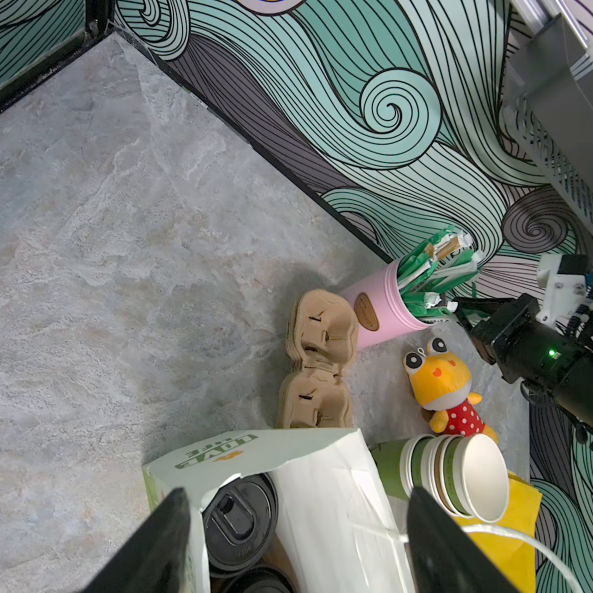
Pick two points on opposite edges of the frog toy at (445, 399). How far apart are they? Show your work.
Real size ~ 8.7 cm
Edge pixels: (424, 409), (470, 388)
Apparent size = sqrt((470 - 424)**2 + (409 - 388)**2) = 51 px
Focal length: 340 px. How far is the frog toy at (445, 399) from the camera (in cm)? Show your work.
Depth = focal length * real size / apparent size = 340 * 8.7 / 51 = 58.0 cm
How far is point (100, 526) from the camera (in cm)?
34.6
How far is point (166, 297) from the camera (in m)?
0.446
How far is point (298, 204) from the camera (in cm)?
61.7
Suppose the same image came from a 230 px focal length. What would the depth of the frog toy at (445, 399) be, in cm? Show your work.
Depth = focal length * real size / apparent size = 230 * 8.7 / 51 = 39.2 cm
